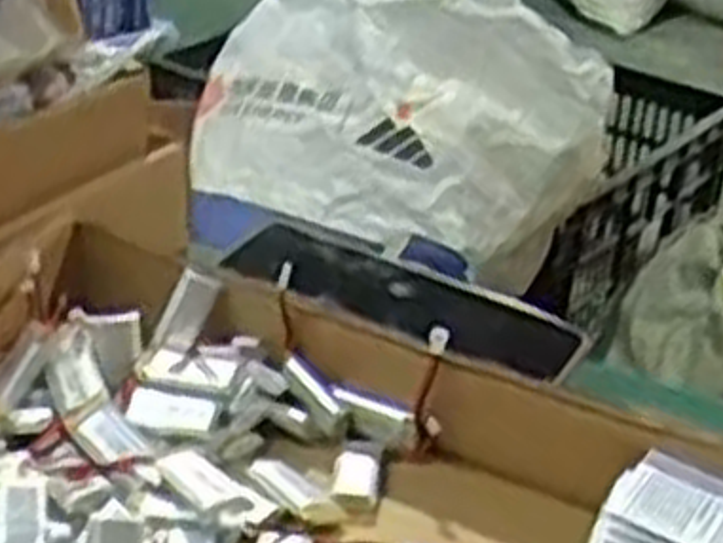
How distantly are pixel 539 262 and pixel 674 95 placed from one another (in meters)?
0.40

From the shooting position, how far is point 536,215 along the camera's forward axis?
1.42 m

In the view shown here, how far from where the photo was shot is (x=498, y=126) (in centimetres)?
135.8

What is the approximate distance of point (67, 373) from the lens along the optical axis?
57.4 cm

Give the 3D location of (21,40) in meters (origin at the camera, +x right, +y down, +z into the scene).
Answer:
(-0.140, -0.095, 0.591)

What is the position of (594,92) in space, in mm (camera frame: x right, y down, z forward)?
(226, -174, 1410)

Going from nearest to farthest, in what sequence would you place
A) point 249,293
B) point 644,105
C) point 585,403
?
point 585,403, point 249,293, point 644,105

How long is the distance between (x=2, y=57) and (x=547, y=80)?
2.833 feet

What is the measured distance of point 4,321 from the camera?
0.61 meters

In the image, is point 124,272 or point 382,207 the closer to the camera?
point 124,272

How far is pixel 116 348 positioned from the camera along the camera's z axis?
0.58 m

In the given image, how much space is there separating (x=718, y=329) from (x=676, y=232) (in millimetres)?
377

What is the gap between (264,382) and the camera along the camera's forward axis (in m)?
0.59

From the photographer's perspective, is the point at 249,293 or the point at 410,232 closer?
the point at 249,293

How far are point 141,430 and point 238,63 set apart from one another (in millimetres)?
934

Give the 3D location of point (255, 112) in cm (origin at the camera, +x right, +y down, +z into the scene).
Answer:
(-10.2, -15.2, 137.9)

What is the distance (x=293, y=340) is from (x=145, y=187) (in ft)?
0.45

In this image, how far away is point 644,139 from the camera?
2.04 metres

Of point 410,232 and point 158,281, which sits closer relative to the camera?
point 158,281

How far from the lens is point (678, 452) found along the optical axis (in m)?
0.54

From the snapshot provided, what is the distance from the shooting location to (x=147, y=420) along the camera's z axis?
56.3 centimetres

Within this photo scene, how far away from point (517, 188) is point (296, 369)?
805mm

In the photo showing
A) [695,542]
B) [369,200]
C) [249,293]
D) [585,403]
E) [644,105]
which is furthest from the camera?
[644,105]
